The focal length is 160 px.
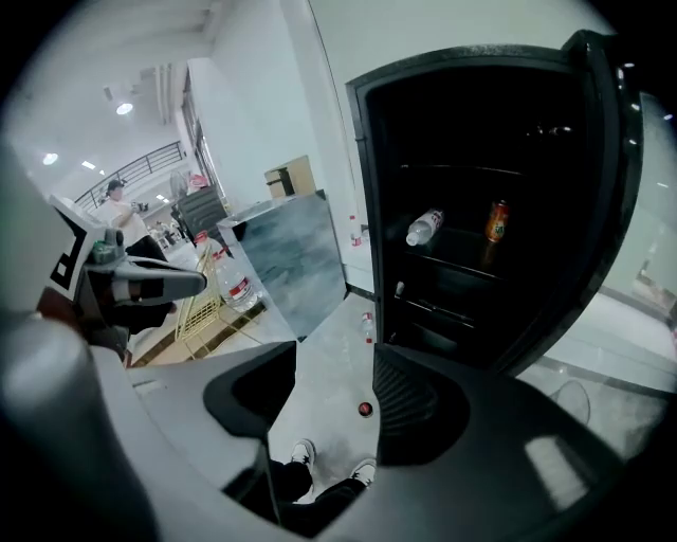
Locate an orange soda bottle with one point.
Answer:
(496,221)

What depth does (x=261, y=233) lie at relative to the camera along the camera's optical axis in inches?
25.26

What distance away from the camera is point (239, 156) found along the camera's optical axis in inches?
48.80

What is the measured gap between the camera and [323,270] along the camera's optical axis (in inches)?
38.55

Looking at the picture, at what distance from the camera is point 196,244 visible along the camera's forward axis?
3.945ft

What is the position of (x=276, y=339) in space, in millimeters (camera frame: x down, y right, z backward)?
(549, -473, -1101)

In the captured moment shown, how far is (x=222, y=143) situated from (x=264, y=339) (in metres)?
2.166

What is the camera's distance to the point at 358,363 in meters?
0.864

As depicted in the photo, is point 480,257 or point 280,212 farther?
point 280,212

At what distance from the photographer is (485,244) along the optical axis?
0.384 meters

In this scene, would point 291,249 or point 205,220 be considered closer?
point 291,249

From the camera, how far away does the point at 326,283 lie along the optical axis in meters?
1.032

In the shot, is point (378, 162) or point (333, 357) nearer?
point (378, 162)

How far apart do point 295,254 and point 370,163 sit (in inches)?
24.53

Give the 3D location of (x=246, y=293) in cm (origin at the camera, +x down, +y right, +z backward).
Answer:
(22.2, -75.7, -119.6)

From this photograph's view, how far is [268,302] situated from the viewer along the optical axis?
3.067 feet

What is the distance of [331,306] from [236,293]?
76.0cm

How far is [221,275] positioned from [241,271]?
16.1 cm
